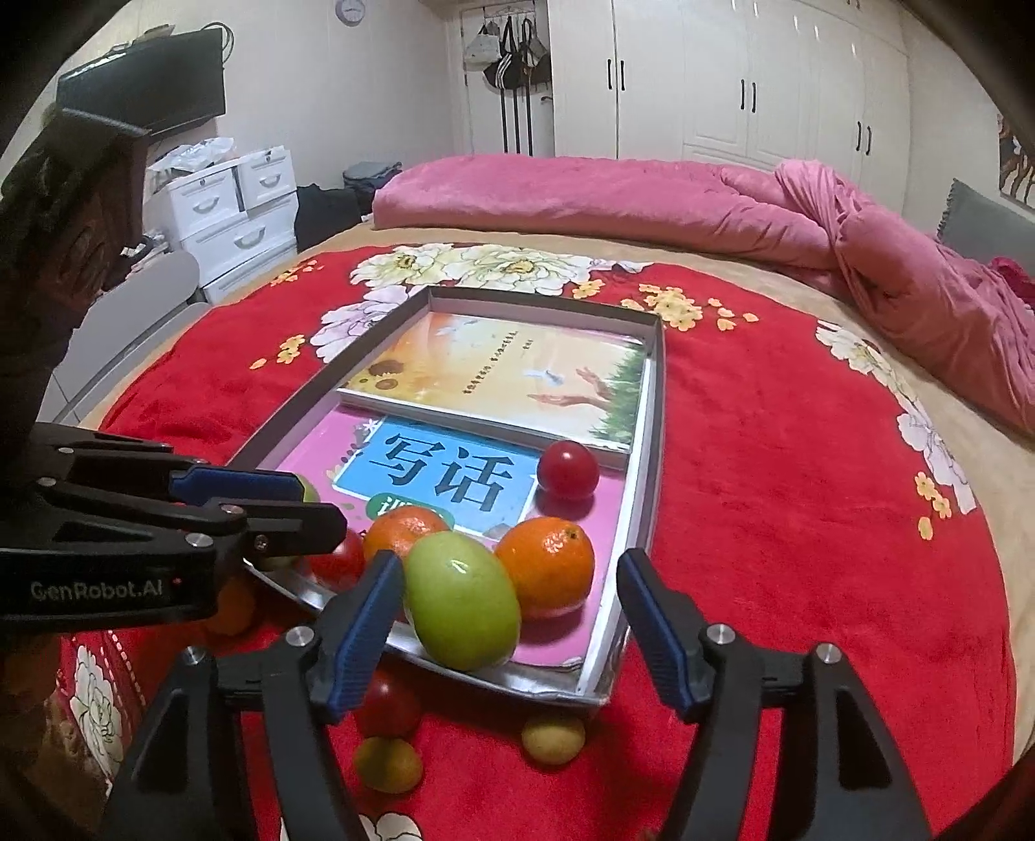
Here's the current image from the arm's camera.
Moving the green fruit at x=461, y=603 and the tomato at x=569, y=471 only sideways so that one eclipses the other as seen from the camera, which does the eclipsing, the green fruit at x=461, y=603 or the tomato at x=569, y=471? The green fruit
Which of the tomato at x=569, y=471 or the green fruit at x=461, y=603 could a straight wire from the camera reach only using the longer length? The tomato
